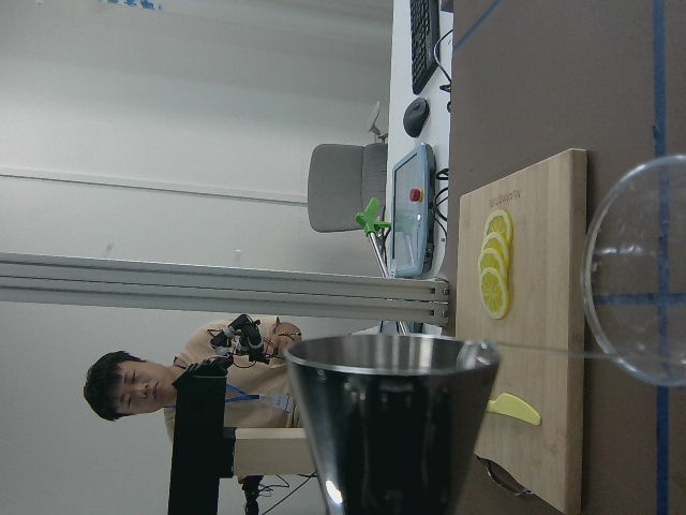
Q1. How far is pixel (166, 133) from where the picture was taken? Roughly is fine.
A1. 8 ft

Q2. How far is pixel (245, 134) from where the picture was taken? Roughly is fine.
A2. 9 ft

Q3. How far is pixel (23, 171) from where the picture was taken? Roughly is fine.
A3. 8 ft

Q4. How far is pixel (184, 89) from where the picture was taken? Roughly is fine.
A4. 9 ft

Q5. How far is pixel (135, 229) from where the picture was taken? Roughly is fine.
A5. 8 ft

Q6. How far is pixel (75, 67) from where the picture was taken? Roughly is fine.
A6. 8 ft

